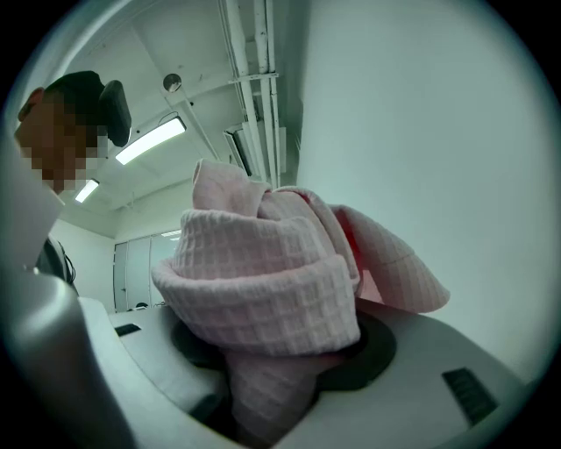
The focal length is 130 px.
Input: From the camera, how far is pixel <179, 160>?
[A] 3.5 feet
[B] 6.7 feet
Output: B
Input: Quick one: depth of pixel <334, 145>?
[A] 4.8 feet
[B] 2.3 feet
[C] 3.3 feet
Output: B
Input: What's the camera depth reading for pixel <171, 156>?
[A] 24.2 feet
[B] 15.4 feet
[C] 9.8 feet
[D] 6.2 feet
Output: D
